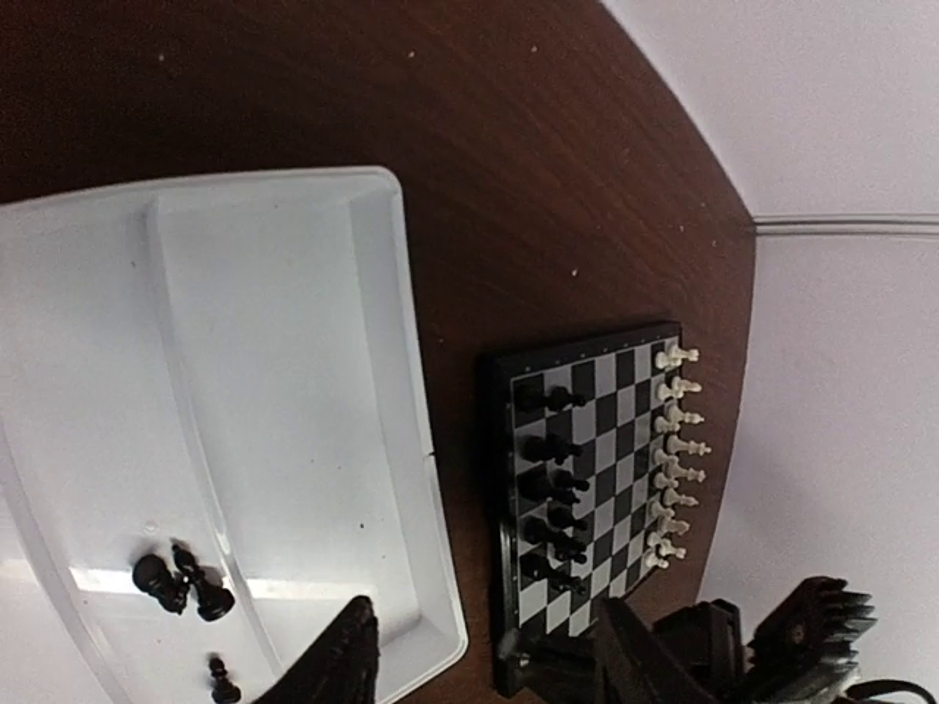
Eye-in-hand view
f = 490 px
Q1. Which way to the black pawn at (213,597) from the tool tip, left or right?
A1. Left

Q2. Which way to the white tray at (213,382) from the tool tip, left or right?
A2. Left

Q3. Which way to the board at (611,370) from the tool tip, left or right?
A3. Right

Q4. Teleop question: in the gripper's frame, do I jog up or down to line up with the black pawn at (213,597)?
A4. Down

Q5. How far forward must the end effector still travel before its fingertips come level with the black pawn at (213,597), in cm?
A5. 5.9 centimeters

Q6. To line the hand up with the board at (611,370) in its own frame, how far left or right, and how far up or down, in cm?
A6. 9.9 centimeters right / 7.7 centimeters down

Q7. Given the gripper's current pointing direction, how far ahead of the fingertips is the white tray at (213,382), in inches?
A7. 4.3 inches

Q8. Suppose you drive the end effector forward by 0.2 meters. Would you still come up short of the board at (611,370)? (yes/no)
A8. Yes

